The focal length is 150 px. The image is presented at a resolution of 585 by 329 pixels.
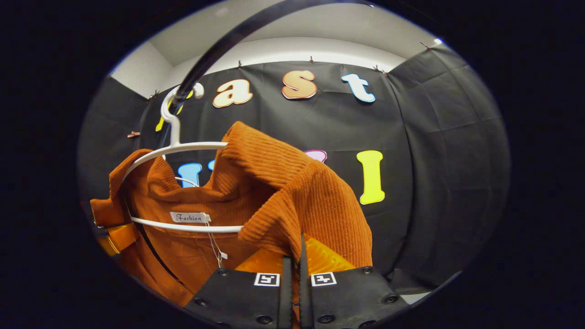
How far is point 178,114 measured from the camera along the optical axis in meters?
0.64

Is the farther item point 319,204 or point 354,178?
point 354,178

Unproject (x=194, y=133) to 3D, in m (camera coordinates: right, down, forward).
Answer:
(-0.526, -0.212, 0.630)

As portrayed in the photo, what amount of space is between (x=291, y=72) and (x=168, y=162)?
3.125 ft

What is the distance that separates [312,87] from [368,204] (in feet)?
2.55

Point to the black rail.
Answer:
(215, 50)

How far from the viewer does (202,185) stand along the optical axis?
59.7cm

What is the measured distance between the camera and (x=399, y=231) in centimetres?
63.3

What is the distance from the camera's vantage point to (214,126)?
0.64m

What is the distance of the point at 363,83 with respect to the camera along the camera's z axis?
2.532 ft

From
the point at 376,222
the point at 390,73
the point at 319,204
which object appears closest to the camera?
the point at 319,204

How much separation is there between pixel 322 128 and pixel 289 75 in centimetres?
46.4

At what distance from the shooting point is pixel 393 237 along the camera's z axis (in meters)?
0.63

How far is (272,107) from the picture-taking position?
68.2 centimetres

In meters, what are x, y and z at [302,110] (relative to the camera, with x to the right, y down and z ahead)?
(0.047, -0.330, 0.689)

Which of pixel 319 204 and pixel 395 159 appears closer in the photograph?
pixel 319 204

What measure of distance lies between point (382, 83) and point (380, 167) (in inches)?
31.44

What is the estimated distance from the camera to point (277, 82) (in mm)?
715
